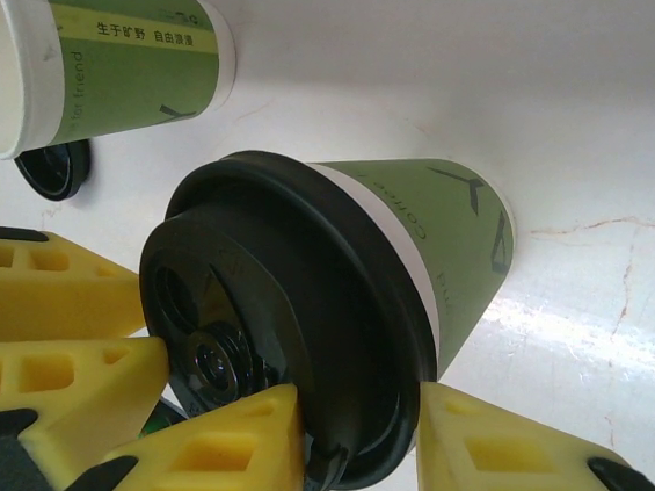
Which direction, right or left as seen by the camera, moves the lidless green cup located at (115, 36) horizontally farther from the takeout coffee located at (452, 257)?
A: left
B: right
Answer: A
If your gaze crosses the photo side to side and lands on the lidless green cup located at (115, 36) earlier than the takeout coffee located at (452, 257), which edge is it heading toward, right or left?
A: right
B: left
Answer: A
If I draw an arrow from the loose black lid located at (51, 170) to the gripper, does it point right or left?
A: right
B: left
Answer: A
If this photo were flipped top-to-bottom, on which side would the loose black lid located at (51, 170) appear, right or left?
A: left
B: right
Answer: A
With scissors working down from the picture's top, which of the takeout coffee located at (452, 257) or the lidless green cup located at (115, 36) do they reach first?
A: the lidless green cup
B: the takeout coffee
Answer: A
